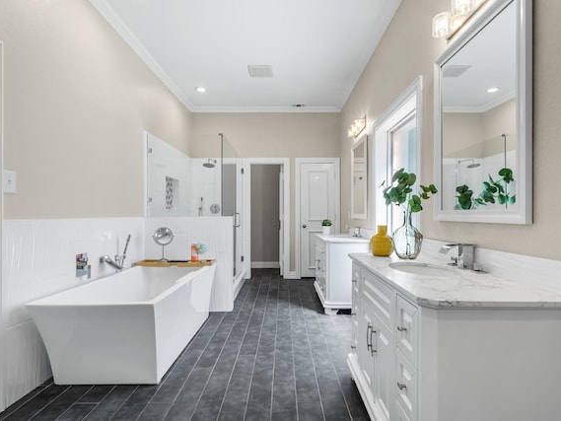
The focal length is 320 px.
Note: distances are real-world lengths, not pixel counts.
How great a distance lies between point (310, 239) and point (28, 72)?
4075 mm

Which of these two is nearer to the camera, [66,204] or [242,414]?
[242,414]

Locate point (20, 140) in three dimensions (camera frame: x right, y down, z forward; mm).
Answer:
(-1521, -410, 1935)

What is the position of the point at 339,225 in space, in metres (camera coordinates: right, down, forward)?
(0.95, 0.24, 5.19)

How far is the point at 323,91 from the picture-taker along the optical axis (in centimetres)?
453

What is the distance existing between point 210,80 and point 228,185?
1.41 m

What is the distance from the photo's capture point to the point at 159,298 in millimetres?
2062

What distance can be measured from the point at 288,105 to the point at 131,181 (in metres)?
2.81

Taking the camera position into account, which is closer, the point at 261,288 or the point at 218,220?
the point at 218,220

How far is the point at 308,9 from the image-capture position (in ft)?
9.01

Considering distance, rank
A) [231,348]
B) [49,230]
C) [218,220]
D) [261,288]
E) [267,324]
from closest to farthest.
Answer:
1. [49,230]
2. [231,348]
3. [267,324]
4. [218,220]
5. [261,288]

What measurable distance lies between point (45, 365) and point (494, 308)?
8.41 ft

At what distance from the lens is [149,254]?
3.65 meters

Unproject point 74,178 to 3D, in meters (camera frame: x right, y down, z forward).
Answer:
(-1.51, -0.23, 2.42)

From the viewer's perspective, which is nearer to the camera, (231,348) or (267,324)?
(231,348)

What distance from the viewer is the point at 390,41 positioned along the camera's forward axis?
2.79m

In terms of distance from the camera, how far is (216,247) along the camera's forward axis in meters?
3.73

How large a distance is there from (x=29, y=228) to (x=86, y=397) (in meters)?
1.06

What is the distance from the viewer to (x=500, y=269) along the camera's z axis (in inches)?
53.3

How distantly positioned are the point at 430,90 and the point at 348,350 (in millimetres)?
1982

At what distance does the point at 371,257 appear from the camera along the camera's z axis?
2.05 m

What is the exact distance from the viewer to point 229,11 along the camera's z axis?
2792mm

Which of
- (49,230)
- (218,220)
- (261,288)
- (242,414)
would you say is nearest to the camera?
(242,414)
